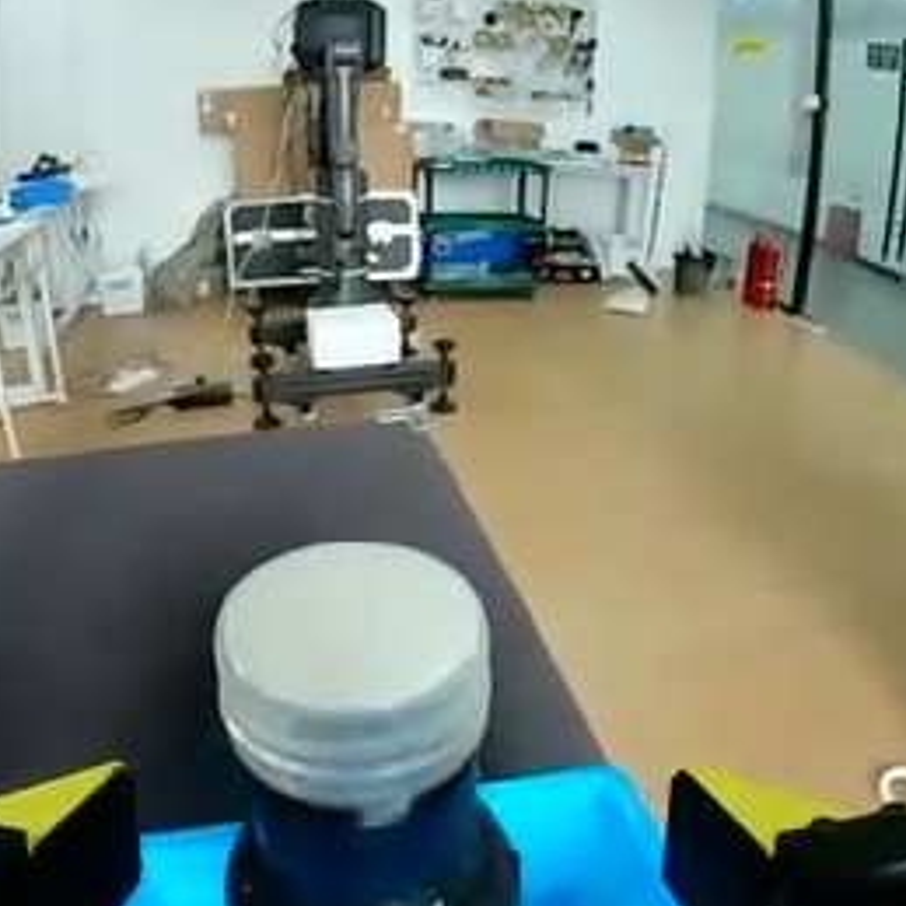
### What's the distance to the ribbed white cap at column 348, row 645 from the camera position? In centimetres, please.
Estimated at 9.9 cm.

### Set the gripper width for the ribbed white cap at column 348, row 645: how wide is it? In centimetres, please.
I'd estimate 3.7 cm.

